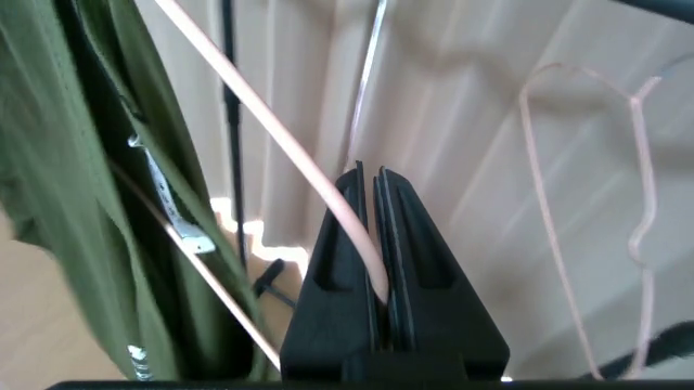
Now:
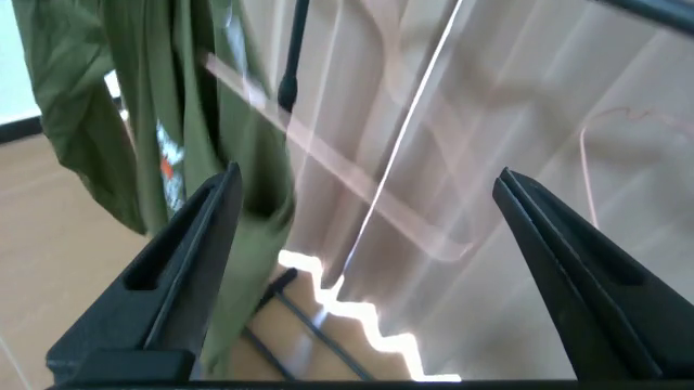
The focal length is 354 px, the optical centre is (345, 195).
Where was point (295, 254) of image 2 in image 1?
[279, 248]
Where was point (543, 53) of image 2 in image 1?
[479, 15]
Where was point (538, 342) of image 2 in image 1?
[518, 294]
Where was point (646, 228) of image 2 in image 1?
[600, 173]
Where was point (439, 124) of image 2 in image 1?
[392, 98]
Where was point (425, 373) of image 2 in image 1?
hidden
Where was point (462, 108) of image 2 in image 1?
[411, 80]
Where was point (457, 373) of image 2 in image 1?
hidden
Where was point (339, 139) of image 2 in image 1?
[298, 127]
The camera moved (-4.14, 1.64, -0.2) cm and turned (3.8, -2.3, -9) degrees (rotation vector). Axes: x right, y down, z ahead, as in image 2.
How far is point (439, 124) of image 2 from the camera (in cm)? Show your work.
In image 1: (392, 98)
Lens distortion: small
Without the rotation = (392, 98) rotated by (-3.8, 2.3, 9) degrees = (418, 132)
Disparity in x = 418 − 439 = -21 px
Pixels from centre = 418 − 345 = 73 px
Depth = (focal length × move right − pixels from centre × move ahead) / disparity = (354 × (-4.14) − 73 × (-0.2)) / (-21) = (-1465.56 − (-14.6)) / (-21) = -1450.96 / (-21) = 69.1 cm
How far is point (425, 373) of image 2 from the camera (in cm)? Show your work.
In image 1: hidden, so can't triangulate
Depth by eye ≈ 112.4 cm
